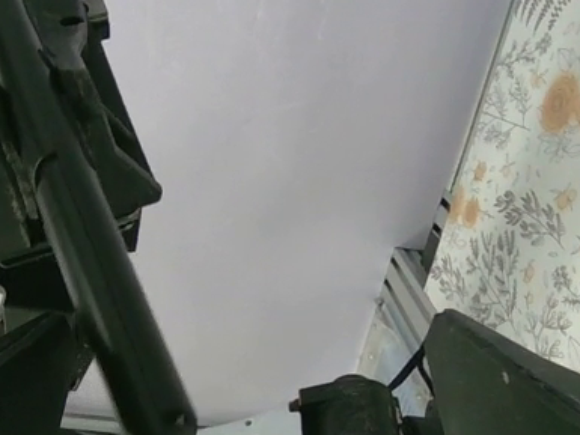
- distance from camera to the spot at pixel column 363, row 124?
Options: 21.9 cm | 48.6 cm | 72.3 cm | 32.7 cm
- 72.3 cm
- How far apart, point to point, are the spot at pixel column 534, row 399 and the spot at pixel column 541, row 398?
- 0.2 cm
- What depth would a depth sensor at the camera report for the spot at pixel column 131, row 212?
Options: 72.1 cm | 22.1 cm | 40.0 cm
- 22.1 cm
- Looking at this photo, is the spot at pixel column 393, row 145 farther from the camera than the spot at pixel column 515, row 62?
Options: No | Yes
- Yes
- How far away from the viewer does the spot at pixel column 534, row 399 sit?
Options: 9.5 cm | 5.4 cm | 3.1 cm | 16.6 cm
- 9.5 cm
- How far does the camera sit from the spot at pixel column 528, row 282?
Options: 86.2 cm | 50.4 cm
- 50.4 cm
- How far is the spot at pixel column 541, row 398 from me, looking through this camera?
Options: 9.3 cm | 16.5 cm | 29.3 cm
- 9.3 cm
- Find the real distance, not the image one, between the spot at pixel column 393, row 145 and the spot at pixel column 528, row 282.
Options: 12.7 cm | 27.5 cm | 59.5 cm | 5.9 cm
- 27.5 cm
